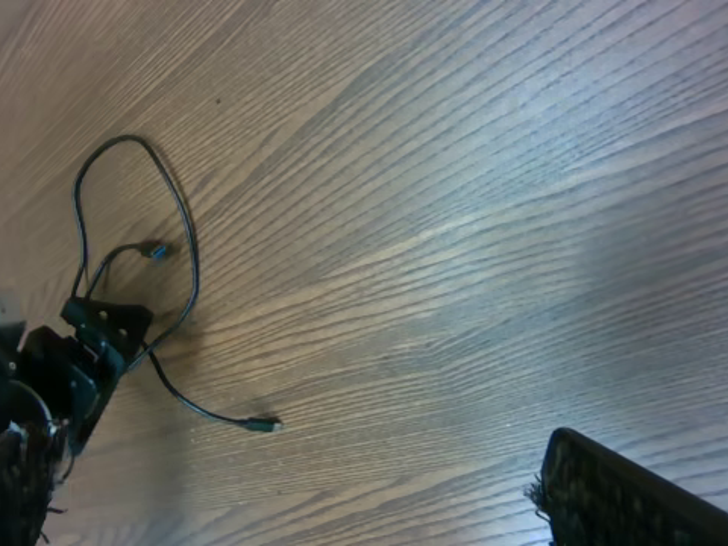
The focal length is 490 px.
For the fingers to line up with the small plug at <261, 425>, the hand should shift 4.1 cm left.
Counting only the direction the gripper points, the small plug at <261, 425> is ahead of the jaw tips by 26.1 cm.
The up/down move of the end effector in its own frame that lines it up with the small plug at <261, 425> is 22.8 cm down.
